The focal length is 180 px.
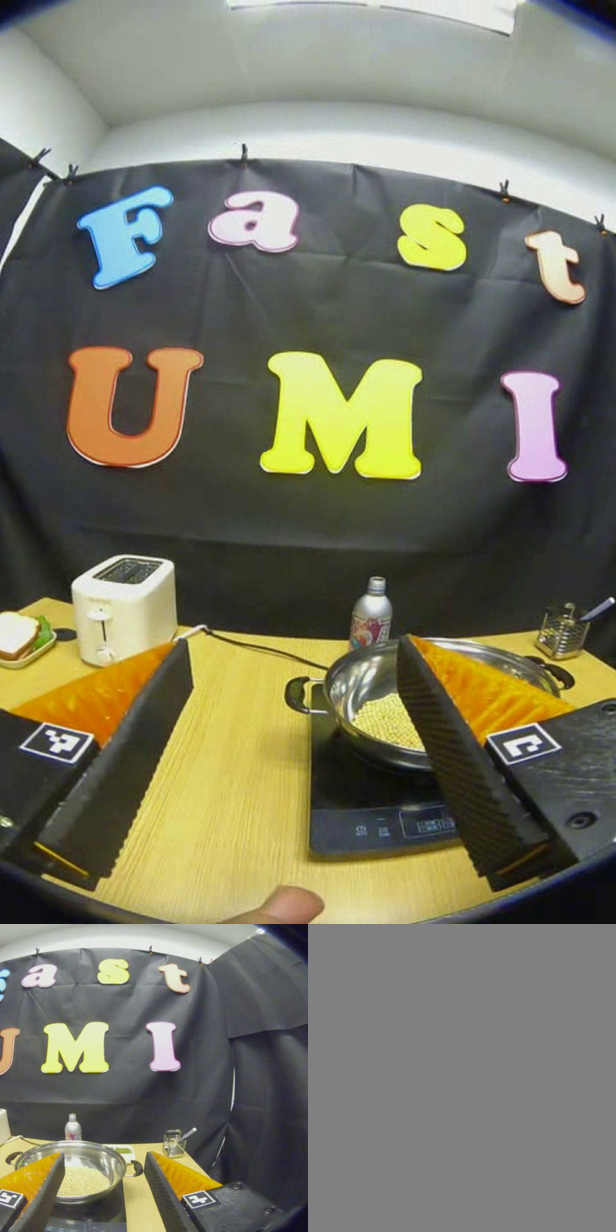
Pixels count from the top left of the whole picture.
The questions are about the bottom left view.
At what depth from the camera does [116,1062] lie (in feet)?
2.788

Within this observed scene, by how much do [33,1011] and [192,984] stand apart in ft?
3.374

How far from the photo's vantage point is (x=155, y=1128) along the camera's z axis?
87.6 cm

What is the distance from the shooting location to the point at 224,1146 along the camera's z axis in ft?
3.005

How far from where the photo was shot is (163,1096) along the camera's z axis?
890mm

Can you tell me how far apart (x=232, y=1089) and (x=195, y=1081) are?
0.247 m

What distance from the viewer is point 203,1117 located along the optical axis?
93.2cm

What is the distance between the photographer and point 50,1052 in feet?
2.505

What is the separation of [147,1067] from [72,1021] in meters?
0.502

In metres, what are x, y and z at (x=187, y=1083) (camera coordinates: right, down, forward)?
(0.184, 0.032, 0.923)

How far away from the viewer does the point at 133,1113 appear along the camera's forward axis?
2.797 feet

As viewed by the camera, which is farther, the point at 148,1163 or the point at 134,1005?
the point at 134,1005

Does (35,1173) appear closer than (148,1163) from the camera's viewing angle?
Yes

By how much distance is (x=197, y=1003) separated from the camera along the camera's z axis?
958 millimetres

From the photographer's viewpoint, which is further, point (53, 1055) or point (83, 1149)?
point (53, 1055)

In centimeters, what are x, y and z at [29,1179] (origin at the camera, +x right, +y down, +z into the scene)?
(-7.4, 7.5, 6.8)

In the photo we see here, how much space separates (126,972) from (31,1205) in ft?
4.065
